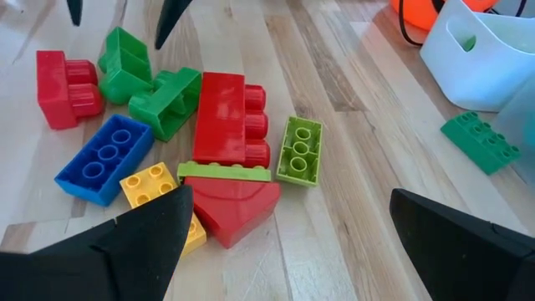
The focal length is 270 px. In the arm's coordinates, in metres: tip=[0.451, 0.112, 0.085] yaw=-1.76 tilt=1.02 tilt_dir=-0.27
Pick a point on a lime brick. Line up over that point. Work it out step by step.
Lime brick: at (298, 167)
Spot straight below the gripper: (265, 265)
Gap right in the image ≈ 0.023 m
Gap up in the image ≈ 0.072 m
Image right, in the arm's axes = (cos(yaw), sin(yaw)) = (cos(-1.76), sin(-1.76)) = (-0.188, -0.982)
Image up, in the arm's axes = (-sin(yaw), cos(yaw)) = (0.982, -0.188)
Move = gap right * image right + gap up * image up = 0.023 * (-0.188, -0.982) + 0.072 * (0.982, -0.188) = (0.066, -0.036) m
Target = tip + move = (0.451, 0.112) + (0.066, -0.036) = (0.517, 0.076) m
Distance to move = sqrt(0.066^2 + (-0.036)^2) = 0.075 m
Lined up before moving (within 0.02 m)? 0.075 >= 0.02, so no
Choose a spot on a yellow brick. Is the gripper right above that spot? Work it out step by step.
Yellow brick: at (149, 183)
Spot straight below the gripper: (265, 265)
Gap right in the image ≈ -0.084 m
Gap up in the image ≈ 0.044 m
Image right, in the arm's axes = (cos(yaw), sin(yaw)) = (cos(-1.76), sin(-1.76)) = (-0.188, -0.982)
Image up, in the arm's axes = (-sin(yaw), cos(yaw)) = (0.982, -0.188)
Move = gap right * image right + gap up * image up = -0.084 * (-0.188, -0.982) + 0.044 * (0.982, -0.188) = (0.059, 0.074) m
Target = tip + move = (0.451, 0.112) + (0.059, 0.074) = (0.510, 0.186) m
Distance to move = sqrt(0.059^2 + 0.074^2) = 0.095 m
Lined up (within 0.02 m)? 0.095 >= 0.02, so no
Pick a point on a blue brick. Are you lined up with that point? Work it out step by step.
Blue brick: at (106, 161)
Spot straight below the gripper: (265, 265)
Gap right in the image ≈ -0.116 m
Gap up in the image ≈ 0.058 m
Image right, in the arm's axes = (cos(yaw), sin(yaw)) = (cos(-1.76), sin(-1.76)) = (-0.188, -0.982)
Image up, in the arm's axes = (-sin(yaw), cos(yaw)) = (0.982, -0.188)
Move = gap right * image right + gap up * image up = -0.116 * (-0.188, -0.982) + 0.058 * (0.982, -0.188) = (0.079, 0.103) m
Target = tip + move = (0.451, 0.112) + (0.079, 0.103) = (0.530, 0.215) m
Distance to move = sqrt(0.079^2 + 0.103^2) = 0.130 m
Lined up (within 0.02 m)? 0.130 >= 0.02, so no
